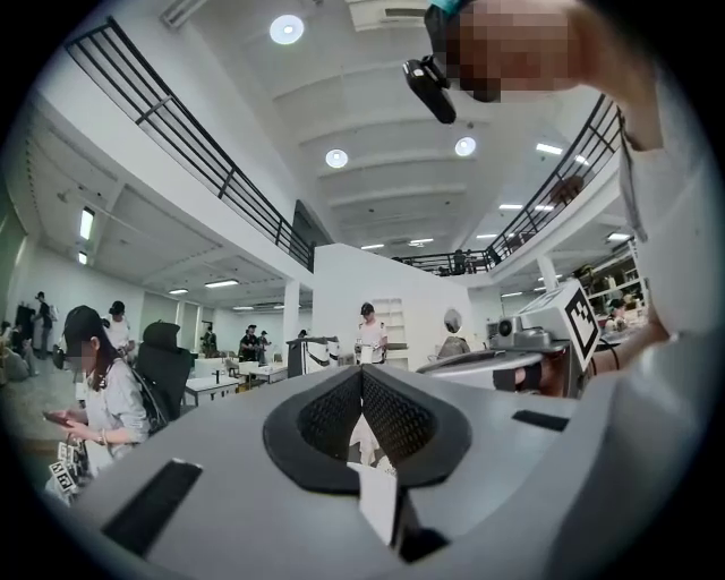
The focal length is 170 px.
What's the distance from my viewpoint to the point at (x=458, y=176)? Answer: approximately 457 centimeters
If you measured from the camera, would the point at (x=332, y=262) or the point at (x=424, y=313) be closer? Answer: the point at (x=424, y=313)
Say the depth of the point at (x=291, y=235). Answer: approximately 393 centimeters
Need the farther of the point at (x=239, y=210) and the point at (x=348, y=290) from the camera. Answer: the point at (x=348, y=290)
Measure the straight-line distance from the point at (x=424, y=313) to the point at (x=291, y=235). Answer: approximately 364 centimeters
Give me the depth of the point at (x=290, y=150). Answer: approximately 341 centimeters
